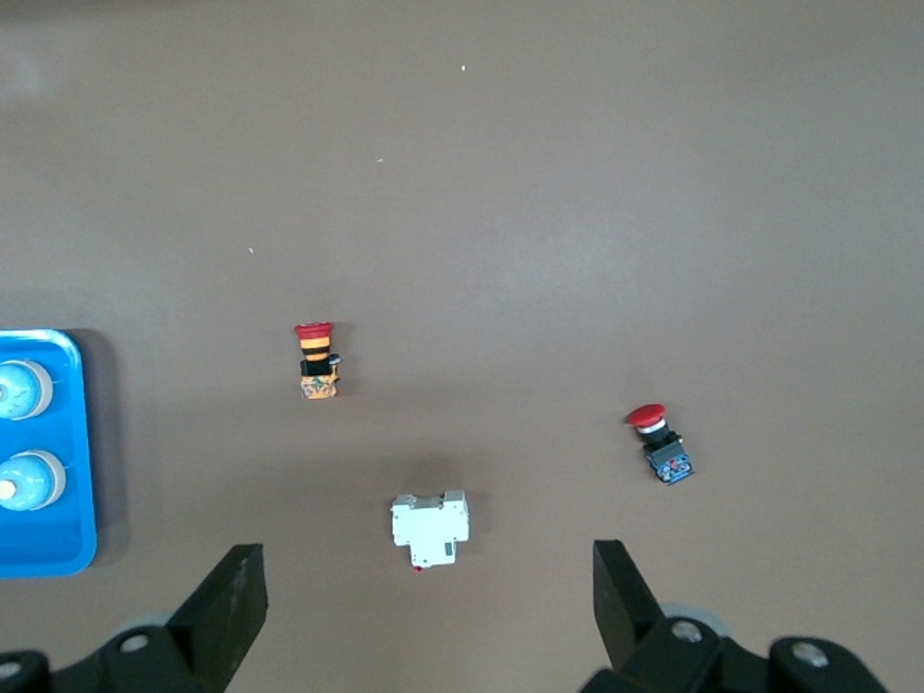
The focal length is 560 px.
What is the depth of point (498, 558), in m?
0.61
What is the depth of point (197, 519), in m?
0.61
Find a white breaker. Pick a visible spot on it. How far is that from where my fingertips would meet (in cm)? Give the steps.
Where the fingertips would meet: at (428, 552), depth ~ 16.4 cm
White breaker: at (428, 526), depth ~ 57.3 cm
Ahead = object depth - fingertip depth = 57.3 - 16.4 = 40.9 cm
Right of the fingertips ~ -2.7 cm
Down from the fingertips ~ 12.2 cm
Straight-line distance = sqrt(ahead**2 + right**2 + down**2) = sqrt(40.9**2 + (-2.7)**2 + 12.2**2) = 42.8 cm
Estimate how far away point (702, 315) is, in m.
0.59
